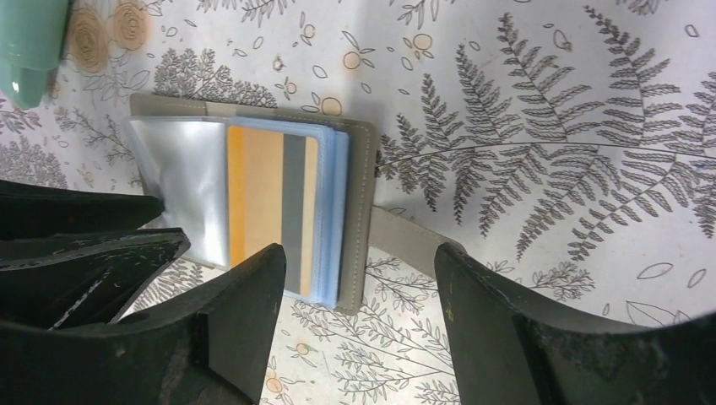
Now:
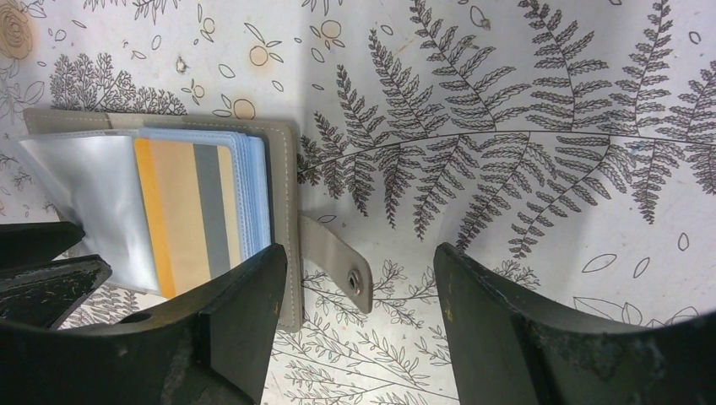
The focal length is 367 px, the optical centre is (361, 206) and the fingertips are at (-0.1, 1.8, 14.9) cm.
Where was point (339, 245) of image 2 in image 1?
[406, 235]
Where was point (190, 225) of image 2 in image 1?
[269, 207]
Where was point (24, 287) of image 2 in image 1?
[126, 248]
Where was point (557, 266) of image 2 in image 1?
[613, 270]
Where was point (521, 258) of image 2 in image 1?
[579, 261]
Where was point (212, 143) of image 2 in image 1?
[301, 134]
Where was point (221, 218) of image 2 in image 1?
[299, 203]
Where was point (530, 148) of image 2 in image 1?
[598, 159]
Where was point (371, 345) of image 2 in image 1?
[424, 333]
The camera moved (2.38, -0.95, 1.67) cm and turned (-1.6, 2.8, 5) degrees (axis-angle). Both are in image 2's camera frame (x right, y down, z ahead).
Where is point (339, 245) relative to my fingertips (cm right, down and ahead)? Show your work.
Match in image 1: (406, 235)
Lens distortion: small
With the camera's turn undone = (406, 235) rotated by (1.6, -2.8, -5) degrees = (390, 221)
Shift in x = 390 - 339 = 51 px
Pixels from centre = 390 - 361 = 29 px
Depth = (focal length * move right - pixels from centre * move ahead) / shift = (367 * 2.38 - 29 * 1.67) / 51 = (873.46 - 48.43) / 51 = 825.03 / 51 = 16.2 cm
Right of the camera = (x - centre x) * depth / focal length = (339 - 361) * 16.2 / 367 = -1.0 cm
Down from the camera = (y - centre y) * depth / focal length = (245 - 206) * 16.2 / 367 = 1.7 cm
From the fingertips = (right, down, depth) - fingertips = (-1.0, 1.7, 16.2) - (-0.1, 1.8, 14.9) = (-0.9, -0.1, 1.3) cm
Would the fingertips close on that exact spot? maybe
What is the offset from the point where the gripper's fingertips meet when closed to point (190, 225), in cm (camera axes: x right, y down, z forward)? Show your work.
Match in image 1: (269, 207)
Lens distortion: small
With the camera's turn undone = (269, 207) rotated by (1.6, -2.8, -5) degrees = (250, 206)
Shift in x = 250 - 190 = 60 px
Pixels from centre = 250 - 361 = -111 px
Depth = (focal length * move right - pixels from centre * move ahead) / shift = (367 * 2.38 - (-111) * 1.67) / 60 = (873.46 - (-185.37)) / 60 = 1058.83 / 60 = 17.6 cm
Right of the camera = (x - centre x) * depth / focal length = (190 - 361) * 17.6 / 367 = -8.2 cm
Down from the camera = (y - centre y) * depth / focal length = (225 - 206) * 17.6 / 367 = 0.9 cm
From the fingertips = (right, down, depth) - fingertips = (-8.2, 0.9, 17.6) - (-0.1, 1.8, 14.9) = (-8.1, -0.9, 2.7) cm
Would the fingertips close on that exact spot? no
